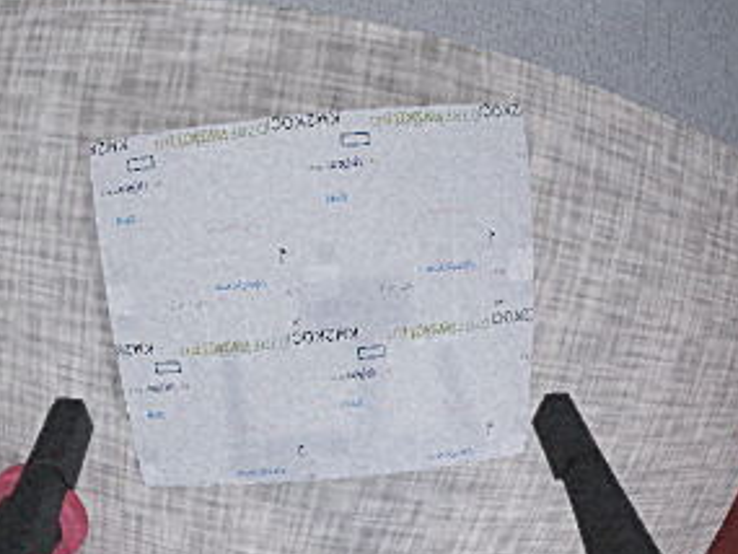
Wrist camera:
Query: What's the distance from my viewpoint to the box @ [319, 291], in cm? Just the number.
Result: 26.0
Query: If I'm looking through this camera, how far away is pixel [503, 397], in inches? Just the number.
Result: 11.2
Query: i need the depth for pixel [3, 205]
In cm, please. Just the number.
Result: 26.9
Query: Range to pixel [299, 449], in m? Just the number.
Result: 0.274
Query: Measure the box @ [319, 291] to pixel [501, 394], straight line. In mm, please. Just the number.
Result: 125
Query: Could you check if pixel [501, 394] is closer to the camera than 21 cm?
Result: no
